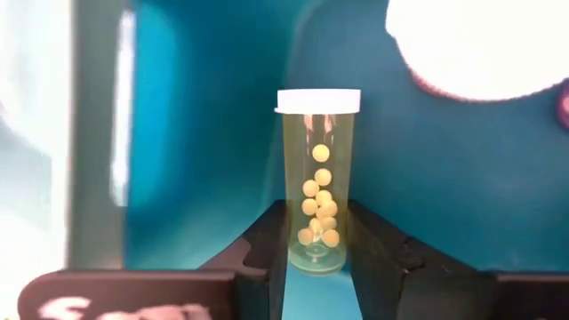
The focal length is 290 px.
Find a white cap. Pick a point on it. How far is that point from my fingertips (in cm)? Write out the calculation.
Where the fingertips would meet: at (313, 210), depth ≈ 10.9 cm
White cap: at (300, 101), depth ≈ 7.9 cm
Ahead = object depth − fingertip depth = 7.9 − 10.9 = -3.0 cm
Right of the fingertips ≈ -0.6 cm
Down from the fingertips ≈ -3.5 cm
Distance = √(ahead² + right² + down²) = √((-3.0)² + (-0.6)² + (-3.5)²) = 4.6 cm
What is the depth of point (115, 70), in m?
0.06
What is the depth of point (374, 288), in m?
0.07
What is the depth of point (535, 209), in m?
0.09
